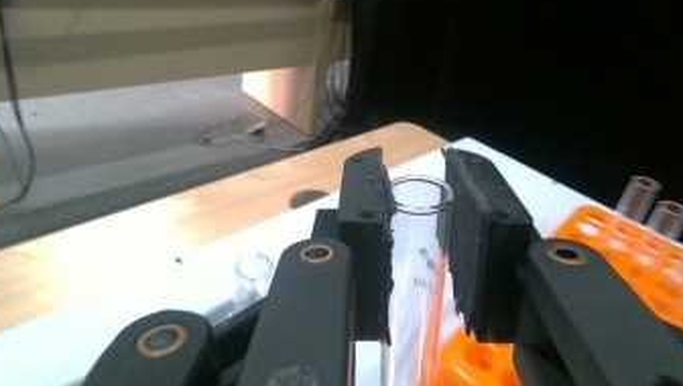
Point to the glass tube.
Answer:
(407,283)

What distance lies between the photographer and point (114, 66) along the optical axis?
136.1 cm

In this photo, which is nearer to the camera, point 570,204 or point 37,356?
point 37,356

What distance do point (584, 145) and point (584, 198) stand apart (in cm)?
66.9

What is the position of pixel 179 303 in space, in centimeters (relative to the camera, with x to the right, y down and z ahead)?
(-10.6, 7.3, 30.0)

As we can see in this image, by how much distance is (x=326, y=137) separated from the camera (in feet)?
5.770

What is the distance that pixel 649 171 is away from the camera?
3.103 ft

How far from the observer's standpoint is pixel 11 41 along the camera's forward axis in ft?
3.841

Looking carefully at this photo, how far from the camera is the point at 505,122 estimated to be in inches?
47.43

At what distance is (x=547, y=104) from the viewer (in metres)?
1.095

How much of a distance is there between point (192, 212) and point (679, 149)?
3.249ft

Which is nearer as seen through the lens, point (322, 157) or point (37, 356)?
point (37, 356)

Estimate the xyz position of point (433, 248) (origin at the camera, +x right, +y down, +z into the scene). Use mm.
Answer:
(19, 12, 91)

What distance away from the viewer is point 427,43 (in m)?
1.332

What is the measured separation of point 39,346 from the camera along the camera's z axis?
10.46 inches

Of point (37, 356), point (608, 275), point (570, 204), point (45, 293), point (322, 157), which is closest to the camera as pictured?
point (608, 275)

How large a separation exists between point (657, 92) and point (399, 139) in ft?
2.288

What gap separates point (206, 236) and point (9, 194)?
53.22 inches
